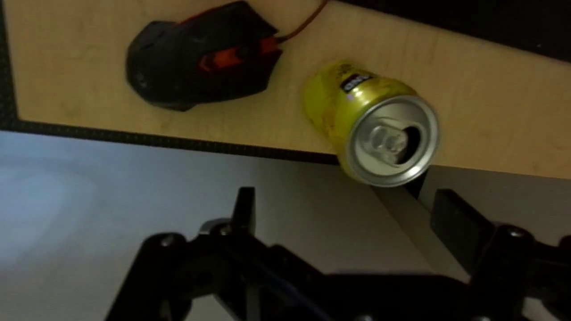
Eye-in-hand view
Operator: Has point (23, 203) got more than 300 millimetres of space between it and the camera? Answer yes or no.
Robot: yes
Operator: Has point (52, 298) got more than 700 millimetres of space between it and the camera? Answer yes or no.
Robot: no
Operator: Has point (455, 96) got more than 140 millimetres of space between it and the camera? Answer yes or no.
Robot: yes
